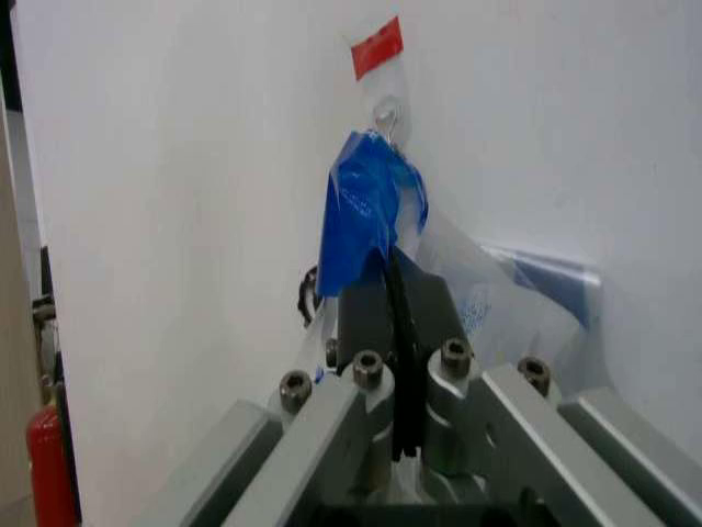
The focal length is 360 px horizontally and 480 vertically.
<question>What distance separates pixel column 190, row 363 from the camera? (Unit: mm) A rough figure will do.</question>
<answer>That's 503 mm.</answer>
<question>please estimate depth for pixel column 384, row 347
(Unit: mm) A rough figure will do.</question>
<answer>94 mm, roughly.</answer>
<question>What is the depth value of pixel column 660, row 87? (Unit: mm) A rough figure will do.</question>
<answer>I'd estimate 225 mm.</answer>
